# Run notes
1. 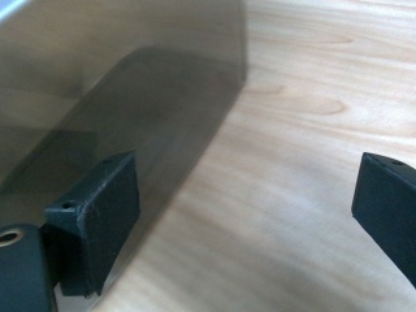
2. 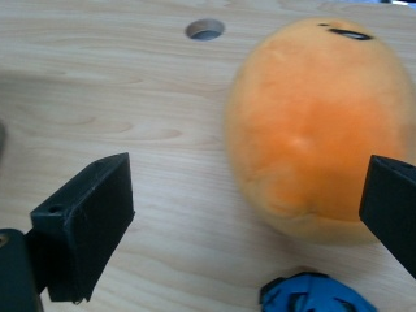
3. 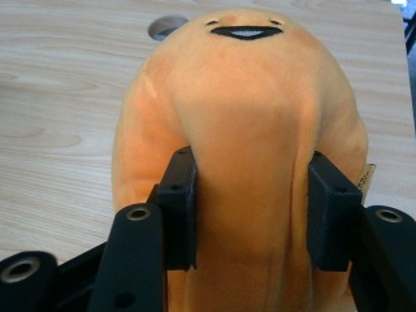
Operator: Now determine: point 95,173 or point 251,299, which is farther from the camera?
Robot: point 95,173
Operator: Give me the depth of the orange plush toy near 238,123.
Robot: 85 millimeters
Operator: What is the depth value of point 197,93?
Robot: 88 millimeters
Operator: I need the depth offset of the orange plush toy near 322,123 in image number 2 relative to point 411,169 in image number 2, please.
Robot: 51 millimeters
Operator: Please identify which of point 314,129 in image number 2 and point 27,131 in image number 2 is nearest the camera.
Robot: point 314,129 in image number 2
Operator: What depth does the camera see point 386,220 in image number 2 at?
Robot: 77 millimeters
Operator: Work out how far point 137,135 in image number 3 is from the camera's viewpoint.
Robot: 105 millimeters
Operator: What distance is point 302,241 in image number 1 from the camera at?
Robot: 134 millimeters
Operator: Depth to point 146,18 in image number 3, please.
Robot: 342 millimeters
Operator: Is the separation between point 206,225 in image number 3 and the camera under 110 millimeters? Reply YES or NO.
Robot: YES
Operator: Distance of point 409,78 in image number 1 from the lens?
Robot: 170 millimeters
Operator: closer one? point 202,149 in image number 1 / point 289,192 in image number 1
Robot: point 289,192 in image number 1
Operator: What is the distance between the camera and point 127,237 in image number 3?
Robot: 63 millimeters
